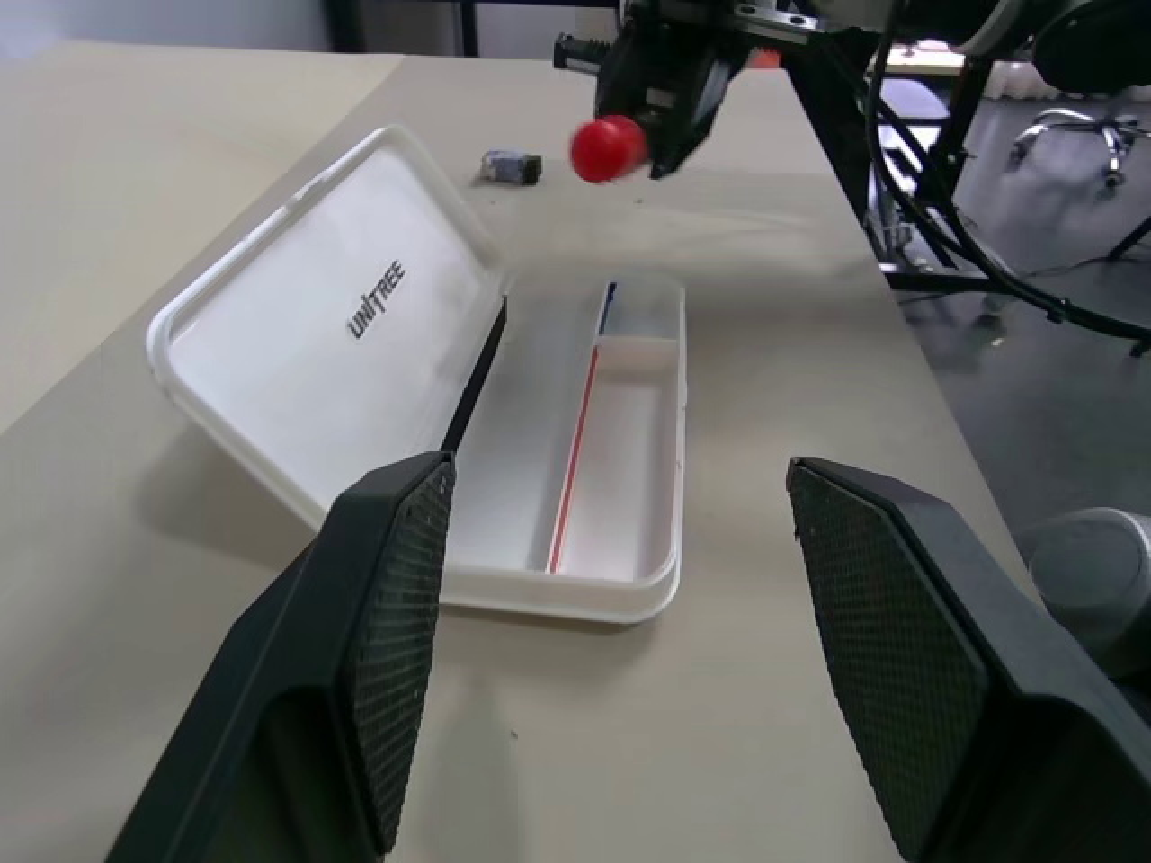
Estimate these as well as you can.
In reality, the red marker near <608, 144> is 19 millimeters wide.
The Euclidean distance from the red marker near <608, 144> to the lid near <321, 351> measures 113 millimeters.
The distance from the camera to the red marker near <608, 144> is 227 millimeters.
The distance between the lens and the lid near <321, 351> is 224 millimeters.
